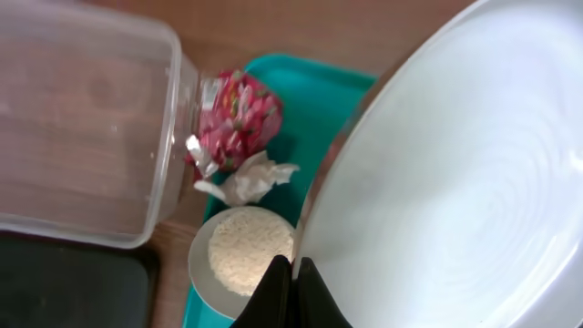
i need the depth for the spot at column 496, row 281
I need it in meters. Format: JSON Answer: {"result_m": 0.149}
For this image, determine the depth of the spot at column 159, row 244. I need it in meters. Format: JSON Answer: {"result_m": 0.346}
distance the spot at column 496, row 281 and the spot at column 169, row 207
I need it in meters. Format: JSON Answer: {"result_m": 0.274}
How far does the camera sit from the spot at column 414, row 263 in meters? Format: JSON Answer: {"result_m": 0.123}
